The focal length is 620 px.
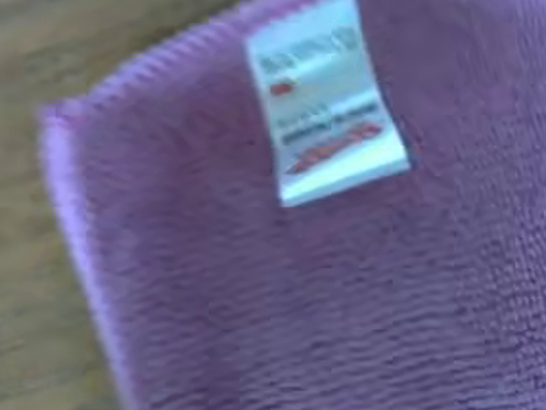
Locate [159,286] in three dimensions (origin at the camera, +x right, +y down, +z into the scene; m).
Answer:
(-0.020, 0.015, 0.115)

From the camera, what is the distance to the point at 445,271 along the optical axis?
10.6 cm

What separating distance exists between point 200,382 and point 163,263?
2.2cm

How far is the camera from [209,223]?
11.5 centimetres

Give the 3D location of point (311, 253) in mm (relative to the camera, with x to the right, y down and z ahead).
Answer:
(7, 9, 111)

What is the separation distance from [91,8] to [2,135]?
2.9 centimetres

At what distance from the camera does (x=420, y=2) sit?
4.40 inches

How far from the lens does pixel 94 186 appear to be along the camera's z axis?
11.9 cm

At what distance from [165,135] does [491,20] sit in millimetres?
62

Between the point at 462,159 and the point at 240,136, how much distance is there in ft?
0.132

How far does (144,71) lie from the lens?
12.0cm

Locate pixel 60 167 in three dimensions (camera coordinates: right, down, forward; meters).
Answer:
(-0.039, -0.007, 0.121)

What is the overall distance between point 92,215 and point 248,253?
30 mm

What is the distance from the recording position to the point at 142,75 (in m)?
0.120

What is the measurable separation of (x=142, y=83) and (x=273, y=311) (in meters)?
0.048

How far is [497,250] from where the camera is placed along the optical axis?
0.346 ft

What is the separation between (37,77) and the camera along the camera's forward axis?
124 mm

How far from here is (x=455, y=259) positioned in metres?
0.106
